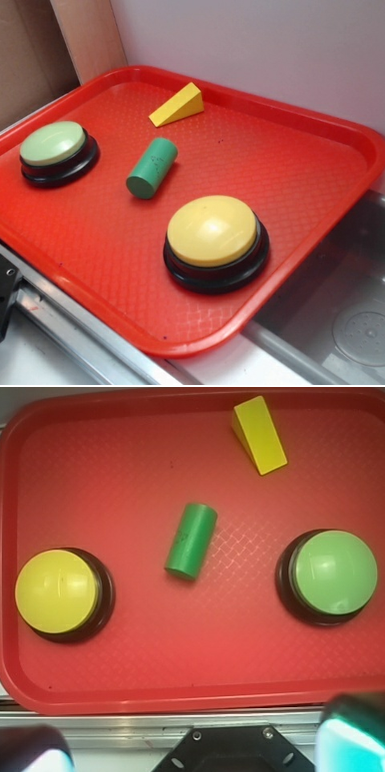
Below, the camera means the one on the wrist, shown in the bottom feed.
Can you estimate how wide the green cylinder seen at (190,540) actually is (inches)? 1.1
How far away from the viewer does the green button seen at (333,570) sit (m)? 0.267
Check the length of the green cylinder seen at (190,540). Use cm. 6.4
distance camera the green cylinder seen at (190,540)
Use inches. 10.9
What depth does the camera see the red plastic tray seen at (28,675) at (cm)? 29.1
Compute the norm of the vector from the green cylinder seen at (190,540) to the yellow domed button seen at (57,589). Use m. 0.116
